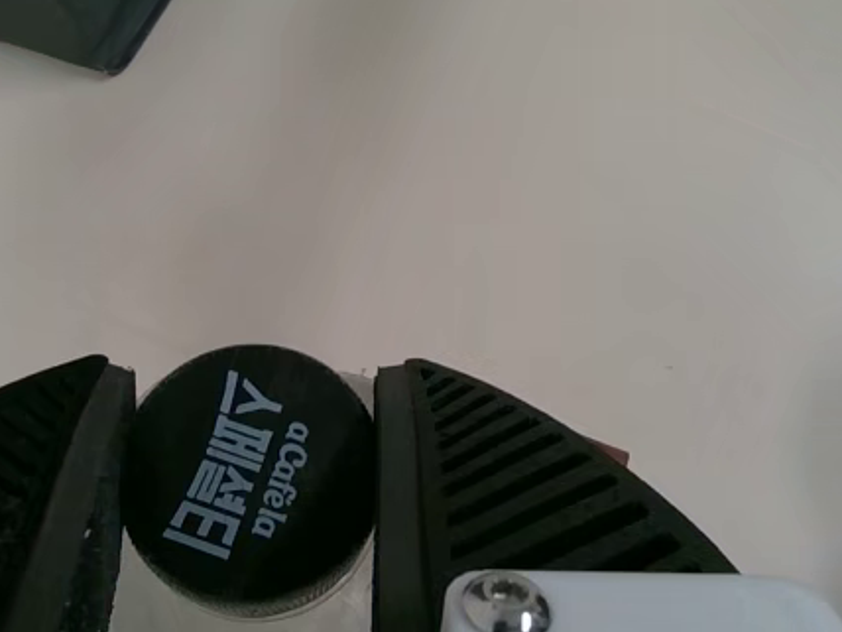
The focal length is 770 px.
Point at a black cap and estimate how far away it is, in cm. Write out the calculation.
Location: (250, 467)
Edges: (248, 347), (248, 613)
Span in pixels = 613 - 347 = 266 px
Actual span ≈ 3.8 cm
Depth = focal length * actual span / span in pixels = 770 * 3.8 / 266 = 11.0 cm
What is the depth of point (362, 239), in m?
0.360
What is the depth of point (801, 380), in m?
0.318
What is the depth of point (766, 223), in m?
0.349
